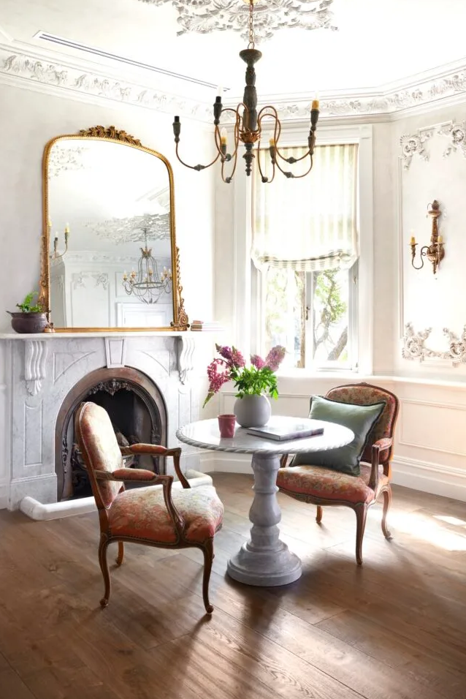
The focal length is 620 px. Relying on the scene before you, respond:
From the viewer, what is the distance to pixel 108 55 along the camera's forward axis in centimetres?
427

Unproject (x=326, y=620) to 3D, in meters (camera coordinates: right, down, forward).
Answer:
(0.41, 1.20, 2.71)

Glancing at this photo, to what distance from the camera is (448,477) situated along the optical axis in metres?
4.69

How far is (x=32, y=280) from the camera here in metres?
4.36

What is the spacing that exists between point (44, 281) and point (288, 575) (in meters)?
2.61

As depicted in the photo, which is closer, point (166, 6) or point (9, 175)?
point (166, 6)

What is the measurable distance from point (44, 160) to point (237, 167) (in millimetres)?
1613

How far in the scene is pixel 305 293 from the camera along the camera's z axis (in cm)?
534

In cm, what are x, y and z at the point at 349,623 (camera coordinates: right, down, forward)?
(51, 120, 269)

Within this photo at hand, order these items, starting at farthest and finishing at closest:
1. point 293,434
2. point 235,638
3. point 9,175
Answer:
point 9,175, point 293,434, point 235,638

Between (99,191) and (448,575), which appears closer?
(448,575)

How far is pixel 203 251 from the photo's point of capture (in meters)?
5.32

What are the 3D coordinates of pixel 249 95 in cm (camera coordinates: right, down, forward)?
(8, -123, 301)

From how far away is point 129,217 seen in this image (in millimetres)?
4778

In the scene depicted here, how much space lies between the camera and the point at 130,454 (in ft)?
10.6

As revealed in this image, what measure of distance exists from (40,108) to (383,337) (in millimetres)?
3147

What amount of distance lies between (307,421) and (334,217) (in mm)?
2255

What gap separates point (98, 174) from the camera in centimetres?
465

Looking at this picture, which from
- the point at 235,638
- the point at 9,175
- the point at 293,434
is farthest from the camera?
the point at 9,175

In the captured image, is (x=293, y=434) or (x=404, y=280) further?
(x=404, y=280)

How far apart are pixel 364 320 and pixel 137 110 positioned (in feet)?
8.12

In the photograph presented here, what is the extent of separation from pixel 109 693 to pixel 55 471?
8.02 ft

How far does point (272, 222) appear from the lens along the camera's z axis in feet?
17.4
